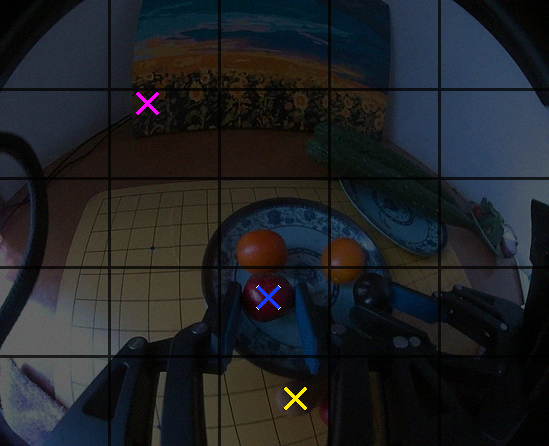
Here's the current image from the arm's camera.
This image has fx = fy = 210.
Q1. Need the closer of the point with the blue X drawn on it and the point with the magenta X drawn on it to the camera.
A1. the point with the blue X drawn on it

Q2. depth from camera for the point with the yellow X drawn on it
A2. around 8.8 cm

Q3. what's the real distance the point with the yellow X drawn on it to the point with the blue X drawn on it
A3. around 6.2 cm

